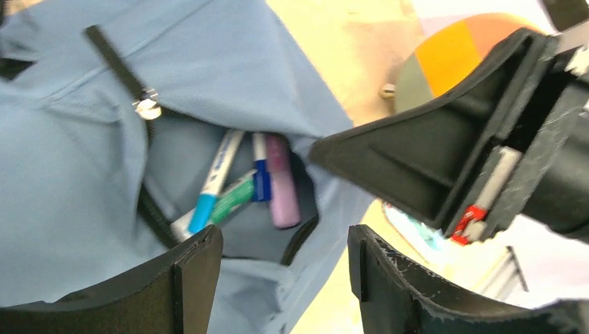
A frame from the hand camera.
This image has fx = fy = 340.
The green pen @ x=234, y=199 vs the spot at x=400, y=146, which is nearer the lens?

spot at x=400, y=146

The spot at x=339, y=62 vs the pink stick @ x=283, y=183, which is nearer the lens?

pink stick @ x=283, y=183

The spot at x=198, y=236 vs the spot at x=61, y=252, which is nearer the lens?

spot at x=198, y=236

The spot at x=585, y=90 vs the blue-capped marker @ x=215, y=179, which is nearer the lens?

spot at x=585, y=90

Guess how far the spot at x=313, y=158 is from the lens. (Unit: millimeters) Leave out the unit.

200

